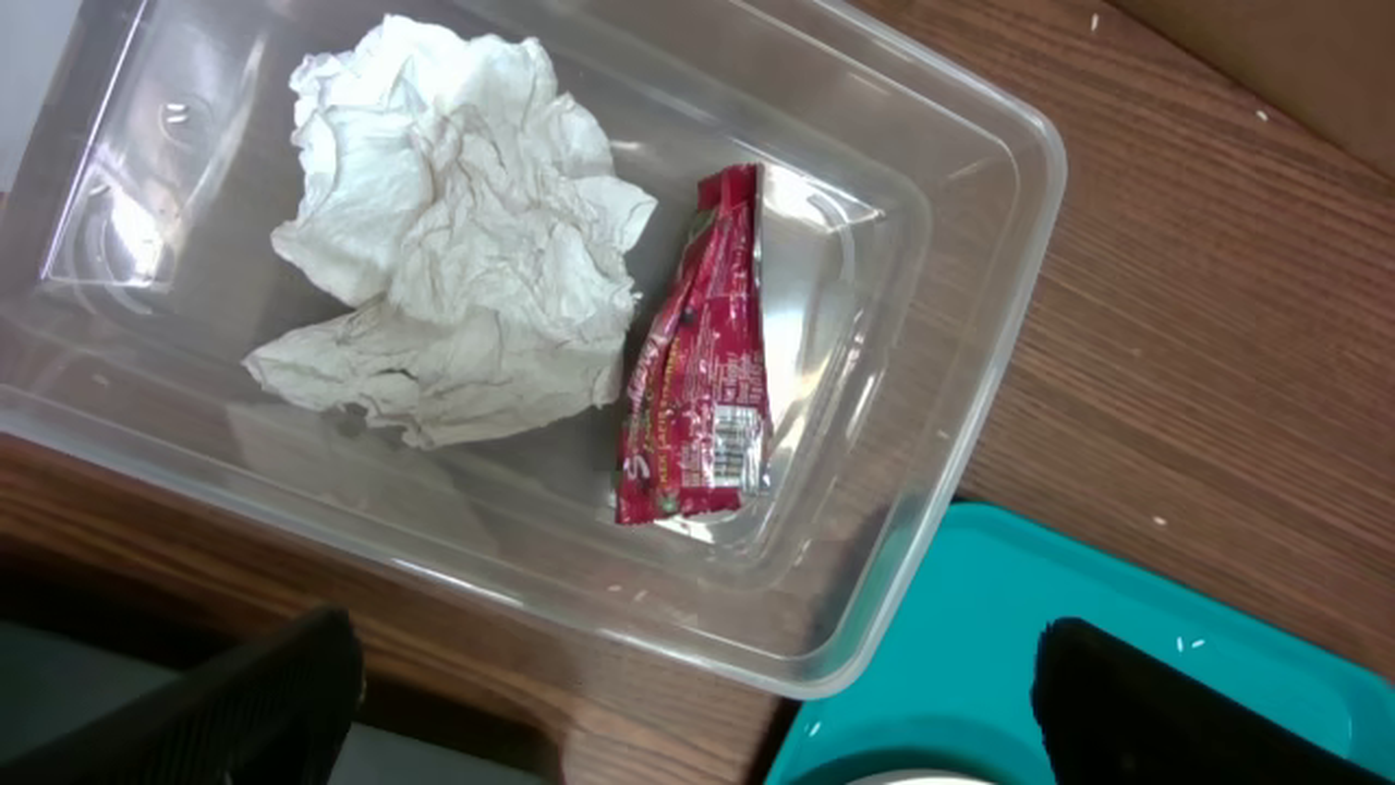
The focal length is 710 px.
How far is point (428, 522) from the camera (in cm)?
28.7
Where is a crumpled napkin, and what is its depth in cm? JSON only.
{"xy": [447, 219], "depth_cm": 24.4}
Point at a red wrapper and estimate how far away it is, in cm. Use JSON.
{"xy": [698, 352], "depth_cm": 26.3}
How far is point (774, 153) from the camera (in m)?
0.294
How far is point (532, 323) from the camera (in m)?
0.262
